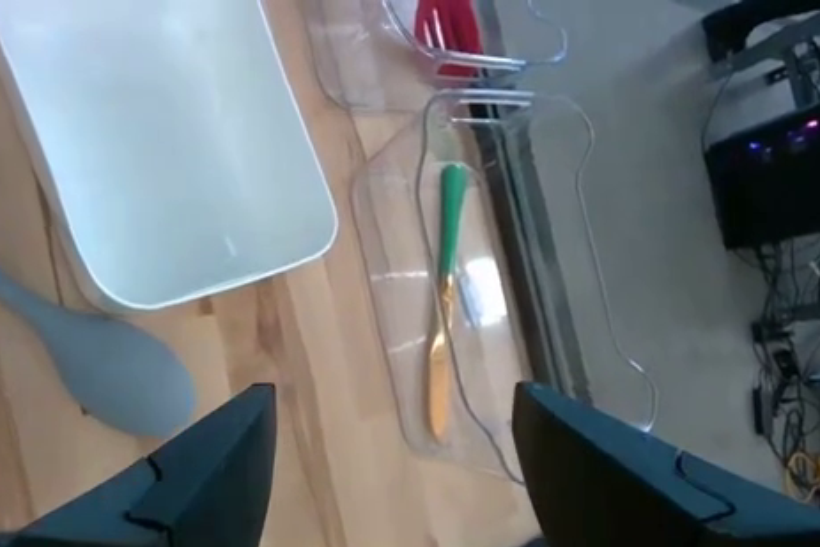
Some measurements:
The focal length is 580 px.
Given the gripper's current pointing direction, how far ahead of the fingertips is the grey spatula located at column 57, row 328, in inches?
7.9 inches.

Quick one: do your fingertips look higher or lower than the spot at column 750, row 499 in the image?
Higher.

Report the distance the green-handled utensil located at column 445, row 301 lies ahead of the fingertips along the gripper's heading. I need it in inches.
13.6 inches.

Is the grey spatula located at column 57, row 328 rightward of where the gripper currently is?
No.

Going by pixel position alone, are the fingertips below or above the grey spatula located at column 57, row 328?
Below.

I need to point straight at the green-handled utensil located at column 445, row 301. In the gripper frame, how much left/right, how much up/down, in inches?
Right by 2.5 inches, down by 3.9 inches.

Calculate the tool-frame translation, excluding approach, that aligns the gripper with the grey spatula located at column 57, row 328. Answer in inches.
Left by 6.9 inches, down by 2.5 inches.

